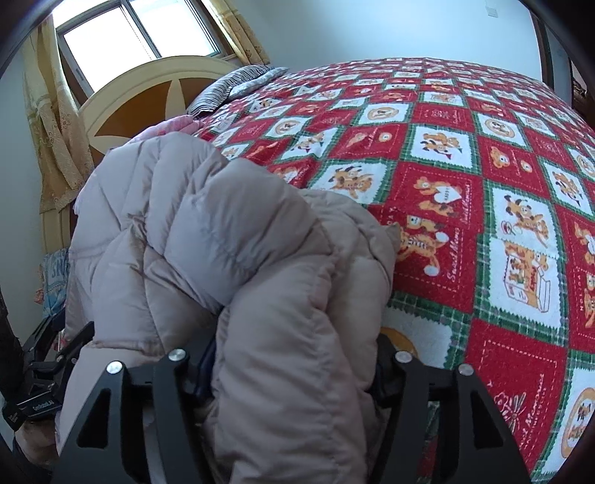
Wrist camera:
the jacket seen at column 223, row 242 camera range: 8.3 cm.
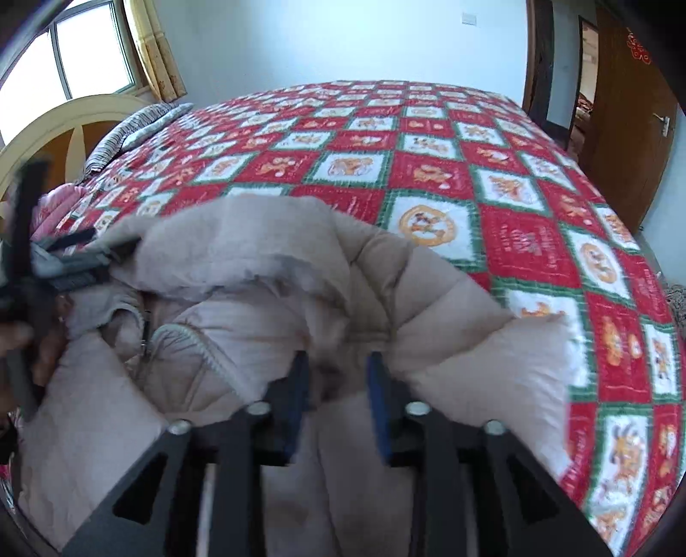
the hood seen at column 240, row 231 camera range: 14.3 cm.
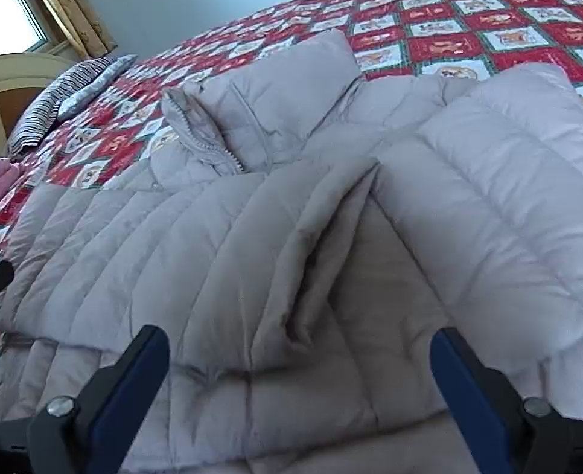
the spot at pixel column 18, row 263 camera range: 29.1 cm.
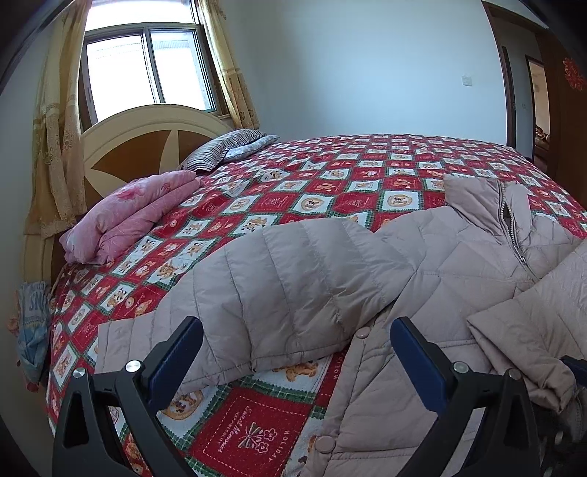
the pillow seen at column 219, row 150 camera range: 112.7 cm.
